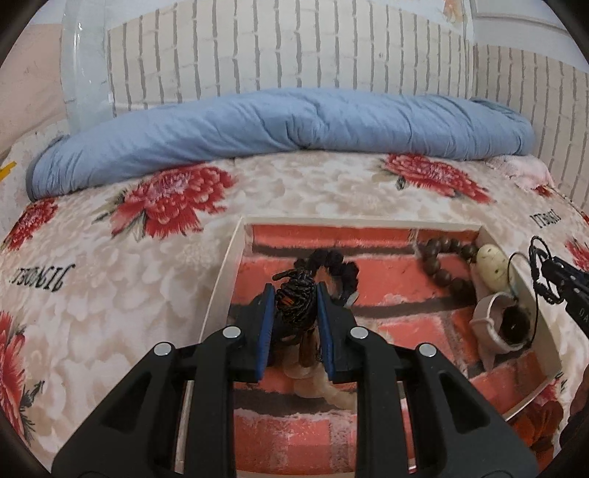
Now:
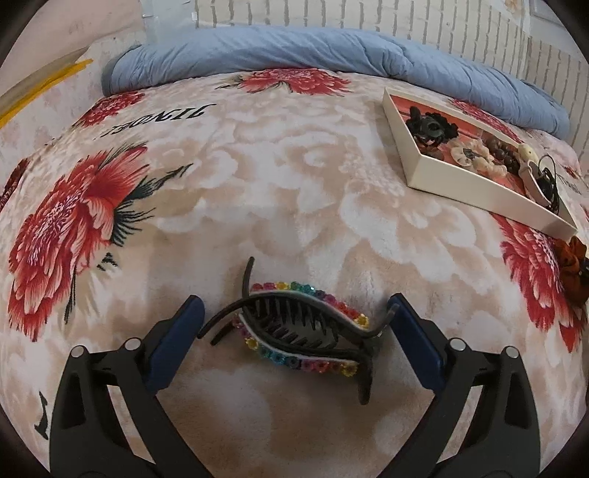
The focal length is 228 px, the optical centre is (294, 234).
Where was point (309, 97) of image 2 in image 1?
[156, 247]
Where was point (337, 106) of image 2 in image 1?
[171, 271]
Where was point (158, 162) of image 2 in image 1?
[29, 369]
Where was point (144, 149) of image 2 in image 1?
[23, 340]
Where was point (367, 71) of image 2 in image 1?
[270, 150]
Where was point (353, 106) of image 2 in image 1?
[196, 260]
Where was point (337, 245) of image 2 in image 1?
out of view
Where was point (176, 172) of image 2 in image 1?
[38, 388]
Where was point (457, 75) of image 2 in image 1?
[390, 123]
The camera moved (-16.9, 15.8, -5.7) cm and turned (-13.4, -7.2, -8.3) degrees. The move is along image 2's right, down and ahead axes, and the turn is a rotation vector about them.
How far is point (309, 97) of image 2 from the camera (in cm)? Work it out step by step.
Match in image 1: (156, 247)
Lens distortion: too large to triangulate
Estimated depth ≈ 32.1 cm
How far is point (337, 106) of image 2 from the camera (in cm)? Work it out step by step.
Match in image 1: (171, 271)
Lens distortion: too large to triangulate
Estimated depth ≈ 29.6 cm
